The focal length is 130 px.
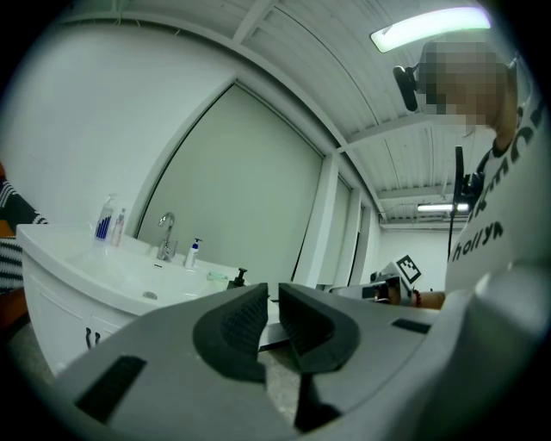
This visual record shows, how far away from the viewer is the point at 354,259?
2.492 m

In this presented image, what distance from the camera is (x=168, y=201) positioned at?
0.762 m

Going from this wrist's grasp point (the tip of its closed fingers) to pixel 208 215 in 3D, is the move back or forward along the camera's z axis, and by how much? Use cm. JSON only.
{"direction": "forward", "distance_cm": 82.1}

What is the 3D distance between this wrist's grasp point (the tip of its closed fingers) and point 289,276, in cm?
144.4

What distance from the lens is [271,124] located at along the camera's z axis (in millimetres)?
1252

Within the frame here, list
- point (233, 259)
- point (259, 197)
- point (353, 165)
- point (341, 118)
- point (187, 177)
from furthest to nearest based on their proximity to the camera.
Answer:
point (353, 165) > point (341, 118) > point (259, 197) > point (233, 259) > point (187, 177)

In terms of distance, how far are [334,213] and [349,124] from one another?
131.8 cm

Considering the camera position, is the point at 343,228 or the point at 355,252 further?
the point at 355,252

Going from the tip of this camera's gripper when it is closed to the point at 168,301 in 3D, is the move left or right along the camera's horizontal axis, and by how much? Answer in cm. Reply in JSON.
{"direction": "left", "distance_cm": 34.3}

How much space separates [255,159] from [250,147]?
4.97 inches

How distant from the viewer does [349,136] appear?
5.067ft

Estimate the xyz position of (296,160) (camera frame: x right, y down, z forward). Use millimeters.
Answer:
(271, -721, 1464)

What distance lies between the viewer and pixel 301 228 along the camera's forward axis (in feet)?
4.966

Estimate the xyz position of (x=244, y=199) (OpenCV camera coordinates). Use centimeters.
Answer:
(-25.7, -18.5, 109.6)

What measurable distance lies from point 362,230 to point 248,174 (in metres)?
2.709

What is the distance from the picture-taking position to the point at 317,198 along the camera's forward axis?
1628mm

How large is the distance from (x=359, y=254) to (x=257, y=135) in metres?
2.844

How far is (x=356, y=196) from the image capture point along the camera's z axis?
216.0 centimetres

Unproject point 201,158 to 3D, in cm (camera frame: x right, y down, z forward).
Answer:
(-56.1, -48.3, 88.5)

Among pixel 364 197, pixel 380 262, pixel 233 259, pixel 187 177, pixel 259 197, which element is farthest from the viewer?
pixel 380 262

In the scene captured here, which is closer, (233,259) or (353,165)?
(233,259)

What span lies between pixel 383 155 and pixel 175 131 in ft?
8.591

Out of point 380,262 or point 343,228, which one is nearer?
point 343,228

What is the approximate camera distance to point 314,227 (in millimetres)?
1502

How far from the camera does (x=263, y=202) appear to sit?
1.207m

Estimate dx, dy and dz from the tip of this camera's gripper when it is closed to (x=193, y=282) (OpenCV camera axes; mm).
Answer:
(-384, 233, 409)

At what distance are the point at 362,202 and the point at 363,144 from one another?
4.929ft
